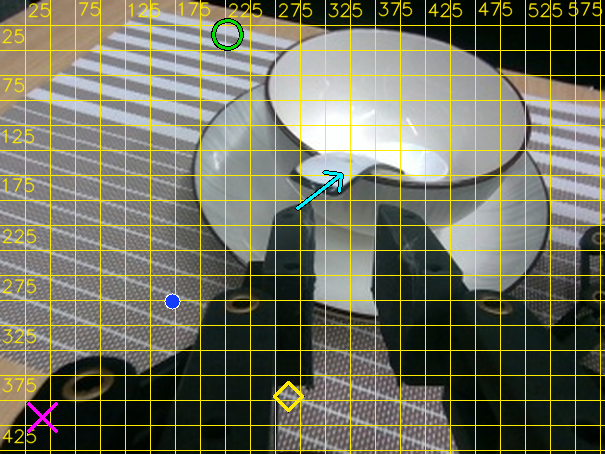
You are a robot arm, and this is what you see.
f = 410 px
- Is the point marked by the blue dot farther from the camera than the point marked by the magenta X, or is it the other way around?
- The point marked by the blue dot.
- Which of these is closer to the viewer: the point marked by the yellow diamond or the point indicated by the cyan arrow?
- The point indicated by the cyan arrow.
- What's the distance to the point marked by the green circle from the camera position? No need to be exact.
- 0.35 m.
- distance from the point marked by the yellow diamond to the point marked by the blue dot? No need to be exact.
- 0.07 m.
